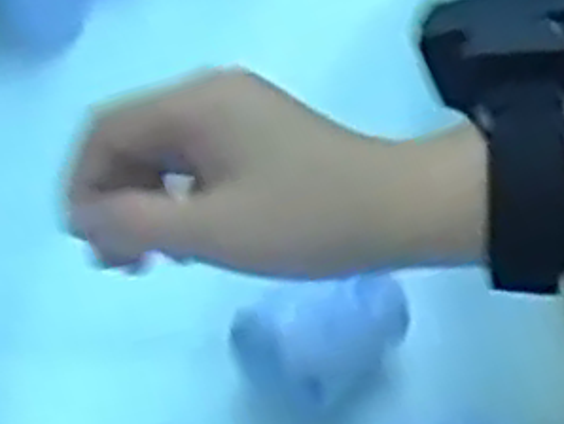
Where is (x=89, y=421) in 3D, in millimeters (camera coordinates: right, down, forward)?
(-81, 88, 530)

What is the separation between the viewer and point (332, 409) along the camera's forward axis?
52.9 cm

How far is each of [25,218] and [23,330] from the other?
7.3cm

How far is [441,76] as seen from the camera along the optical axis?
0.395 m

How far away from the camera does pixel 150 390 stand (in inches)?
21.18

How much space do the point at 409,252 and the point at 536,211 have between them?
0.038 meters

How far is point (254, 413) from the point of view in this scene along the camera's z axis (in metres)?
0.527

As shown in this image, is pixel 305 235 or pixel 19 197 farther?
pixel 19 197

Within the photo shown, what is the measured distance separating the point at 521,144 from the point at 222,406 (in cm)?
21.8

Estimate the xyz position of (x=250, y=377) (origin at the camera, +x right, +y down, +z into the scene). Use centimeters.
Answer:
(-1.3, 6.9, 53.0)

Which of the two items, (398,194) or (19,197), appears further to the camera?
(19,197)

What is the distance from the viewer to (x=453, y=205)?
367 millimetres

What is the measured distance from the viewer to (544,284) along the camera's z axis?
36.6cm

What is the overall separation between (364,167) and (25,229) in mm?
280

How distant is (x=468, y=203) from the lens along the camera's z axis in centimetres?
36.9

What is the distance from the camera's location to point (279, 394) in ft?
1.737

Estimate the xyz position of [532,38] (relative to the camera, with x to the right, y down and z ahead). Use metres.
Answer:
(0.072, -0.050, 0.368)

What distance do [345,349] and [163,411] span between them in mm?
81

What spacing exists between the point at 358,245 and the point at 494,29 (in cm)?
7.7

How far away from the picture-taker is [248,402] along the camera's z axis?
1.732ft
